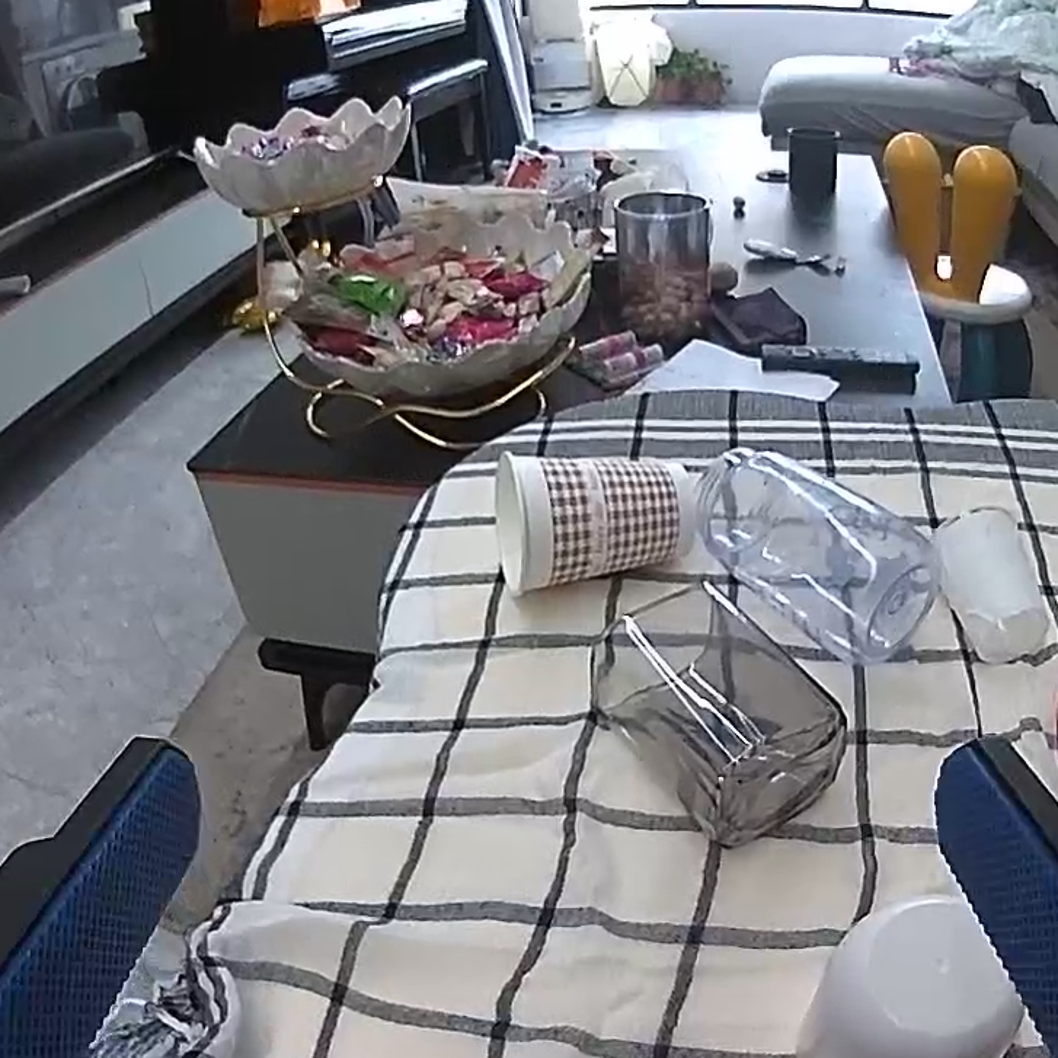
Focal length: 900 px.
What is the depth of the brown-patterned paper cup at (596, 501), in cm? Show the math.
Real span ≈ 5.8 cm
Opposite edges: (596, 459), (596, 577)
Span in pixels = 577 - 459 = 118 px
Distance = focal length · real span / span in pixels = 900 · 5.8 / 118 = 44.2 cm
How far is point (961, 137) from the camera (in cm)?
217.9
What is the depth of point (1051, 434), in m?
0.55
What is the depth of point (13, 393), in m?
1.44
